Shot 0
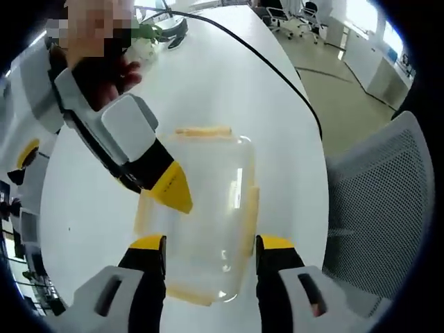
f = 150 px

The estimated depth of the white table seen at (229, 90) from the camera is 0.265 m.
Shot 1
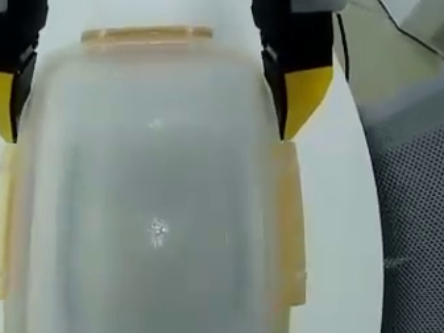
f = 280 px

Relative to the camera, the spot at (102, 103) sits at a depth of 0.152 m.
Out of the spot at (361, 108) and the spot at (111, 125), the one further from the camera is the spot at (361, 108).
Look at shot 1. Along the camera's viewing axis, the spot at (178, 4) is 0.227 m out.
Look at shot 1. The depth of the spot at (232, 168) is 0.160 m.
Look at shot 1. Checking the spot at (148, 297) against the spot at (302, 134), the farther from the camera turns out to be the spot at (302, 134).
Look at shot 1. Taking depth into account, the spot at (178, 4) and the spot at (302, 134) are 0.159 m apart.
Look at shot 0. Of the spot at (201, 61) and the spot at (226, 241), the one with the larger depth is the spot at (201, 61).
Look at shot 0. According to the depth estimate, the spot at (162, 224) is 0.200 m from the camera.
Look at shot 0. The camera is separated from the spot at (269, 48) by 0.312 m.
